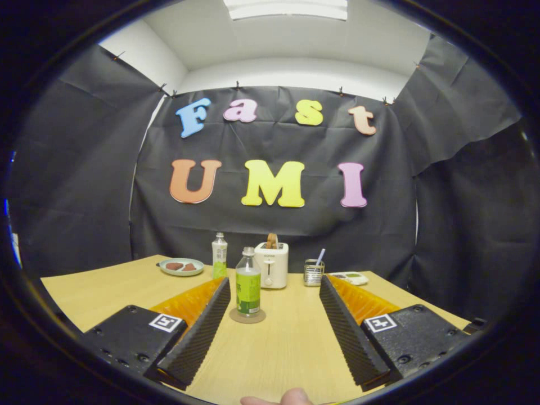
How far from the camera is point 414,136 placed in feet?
2.61

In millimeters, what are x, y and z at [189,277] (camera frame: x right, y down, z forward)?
(-327, 341, 614)

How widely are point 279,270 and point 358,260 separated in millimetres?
545

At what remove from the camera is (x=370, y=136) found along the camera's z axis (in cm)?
99.5

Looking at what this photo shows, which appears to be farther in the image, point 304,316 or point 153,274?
point 153,274

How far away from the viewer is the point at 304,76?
3.787 ft

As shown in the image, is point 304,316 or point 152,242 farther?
point 152,242

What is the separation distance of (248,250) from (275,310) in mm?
234

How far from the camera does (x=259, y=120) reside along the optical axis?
1.06 metres

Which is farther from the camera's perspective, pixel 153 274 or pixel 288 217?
pixel 288 217

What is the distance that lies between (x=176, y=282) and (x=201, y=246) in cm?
38.3

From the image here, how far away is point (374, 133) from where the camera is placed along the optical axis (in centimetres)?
99.2

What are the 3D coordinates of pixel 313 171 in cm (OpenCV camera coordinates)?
(24.4, -20.5, 100.1)

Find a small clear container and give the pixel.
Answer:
(313, 273)

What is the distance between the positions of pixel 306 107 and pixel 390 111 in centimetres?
67.4

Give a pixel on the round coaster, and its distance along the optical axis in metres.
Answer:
(238, 318), 0.366 metres

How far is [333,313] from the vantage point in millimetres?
96

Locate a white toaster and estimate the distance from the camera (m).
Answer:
[273,266], 0.597 m

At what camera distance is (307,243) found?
924 millimetres

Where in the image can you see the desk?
(278, 349)

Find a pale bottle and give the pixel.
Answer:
(220, 256)

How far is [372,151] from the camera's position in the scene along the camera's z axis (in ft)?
3.15
